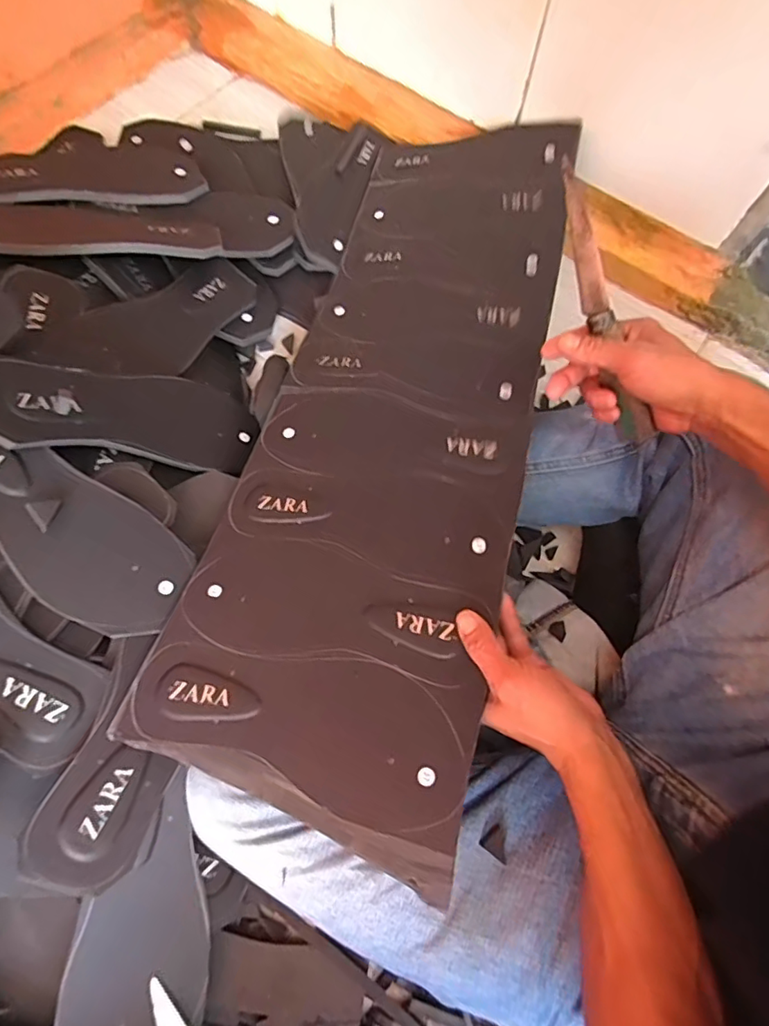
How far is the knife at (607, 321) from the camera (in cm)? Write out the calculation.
Opposite edges: (563, 166), (646, 439)
True span across the line of sight ≈ 21.9 cm
Span in the image = sqrt((646 - 563)^2 + (439 - 166)^2) = 285 px
Focal length ≈ 530 px
Depth = focal length * true span / span in the image = 530 * 21.9 / 285 = 40.7 cm
